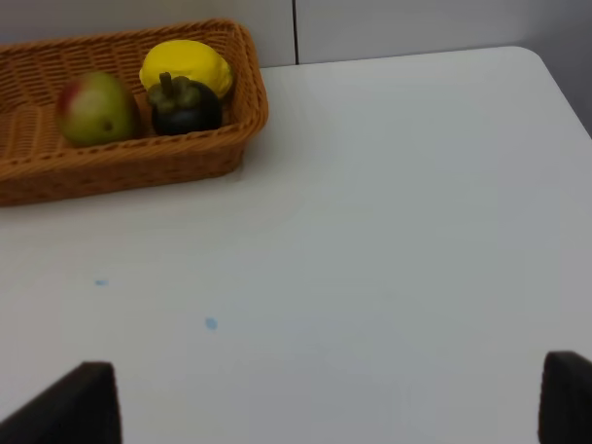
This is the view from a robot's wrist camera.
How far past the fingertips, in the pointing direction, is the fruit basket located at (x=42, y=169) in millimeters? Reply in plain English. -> The approach depth from the fingertips to the fruit basket is about 364 millimeters.
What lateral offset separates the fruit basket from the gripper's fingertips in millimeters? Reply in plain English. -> In the left-right direction, the fruit basket is displaced from the claw by 220 millimeters to the left.
